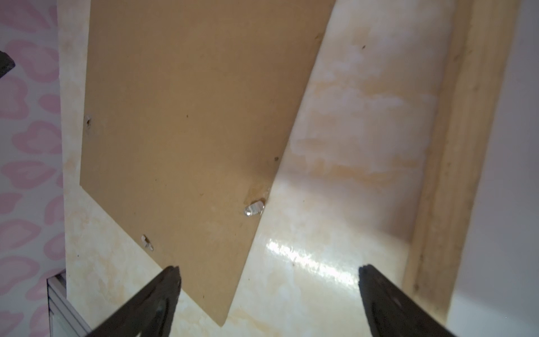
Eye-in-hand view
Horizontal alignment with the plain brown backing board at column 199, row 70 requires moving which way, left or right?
left
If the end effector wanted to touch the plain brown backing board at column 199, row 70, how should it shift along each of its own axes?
2.3 in left; 3.4 in up; 5.0 in forward
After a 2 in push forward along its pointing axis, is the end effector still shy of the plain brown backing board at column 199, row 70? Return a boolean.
True
